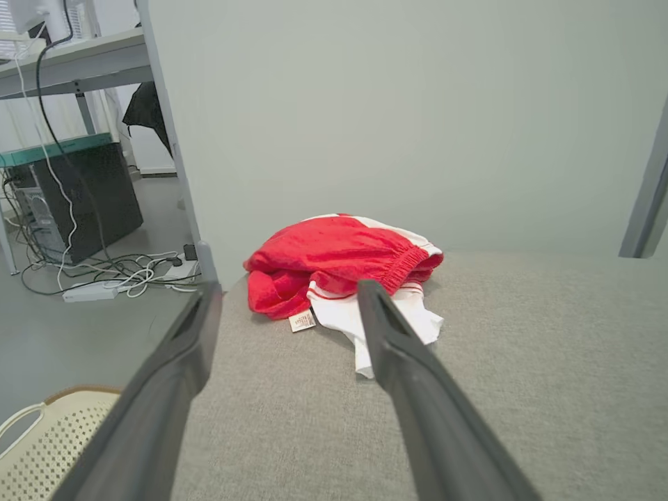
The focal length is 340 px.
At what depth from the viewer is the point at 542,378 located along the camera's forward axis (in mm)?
272

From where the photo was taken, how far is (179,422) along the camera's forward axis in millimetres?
67

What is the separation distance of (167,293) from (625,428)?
1401 millimetres

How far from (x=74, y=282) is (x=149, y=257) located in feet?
1.149

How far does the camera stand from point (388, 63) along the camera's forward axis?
67.7 cm

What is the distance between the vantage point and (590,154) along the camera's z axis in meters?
0.674

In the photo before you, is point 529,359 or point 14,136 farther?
point 14,136

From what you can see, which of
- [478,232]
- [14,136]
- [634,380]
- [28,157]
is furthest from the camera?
[14,136]

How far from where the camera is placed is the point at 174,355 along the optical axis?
7.3cm

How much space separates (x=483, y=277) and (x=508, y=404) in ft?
0.631

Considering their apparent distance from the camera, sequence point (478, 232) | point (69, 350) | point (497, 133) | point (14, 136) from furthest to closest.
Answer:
point (14, 136)
point (69, 350)
point (478, 232)
point (497, 133)

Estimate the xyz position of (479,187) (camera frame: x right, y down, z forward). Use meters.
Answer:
(0.296, -0.128, 0.738)

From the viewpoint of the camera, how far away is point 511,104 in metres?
0.667

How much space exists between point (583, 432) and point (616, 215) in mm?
640

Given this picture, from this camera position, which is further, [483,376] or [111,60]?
[111,60]

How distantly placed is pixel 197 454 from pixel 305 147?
2.178ft

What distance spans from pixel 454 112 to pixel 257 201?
478 millimetres

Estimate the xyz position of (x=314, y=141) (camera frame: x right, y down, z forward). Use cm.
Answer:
(-4.3, -24.0, 76.6)

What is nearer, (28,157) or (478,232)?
(478,232)

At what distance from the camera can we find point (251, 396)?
277mm

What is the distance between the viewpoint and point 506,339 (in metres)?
0.314

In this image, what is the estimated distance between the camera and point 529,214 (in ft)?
2.427

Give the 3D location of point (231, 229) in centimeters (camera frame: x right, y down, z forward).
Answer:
(-27.8, -5.7, 91.1)
